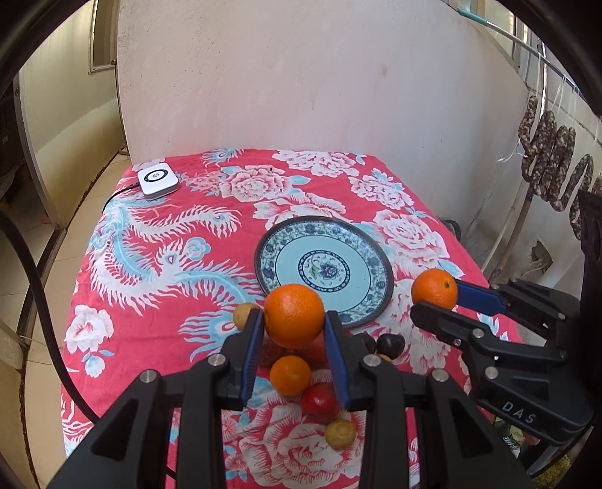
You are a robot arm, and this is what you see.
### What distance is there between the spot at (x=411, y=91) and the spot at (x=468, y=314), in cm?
approx. 49.7 centimetres

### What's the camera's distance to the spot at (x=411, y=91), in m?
approx. 0.385 metres

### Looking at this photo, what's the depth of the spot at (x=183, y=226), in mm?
approx. 262 millimetres

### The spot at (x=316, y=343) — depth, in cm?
approx. 16.5 centimetres

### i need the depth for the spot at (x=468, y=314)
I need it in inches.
approx. 8.9 inches

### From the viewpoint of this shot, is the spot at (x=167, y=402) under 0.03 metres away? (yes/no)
no

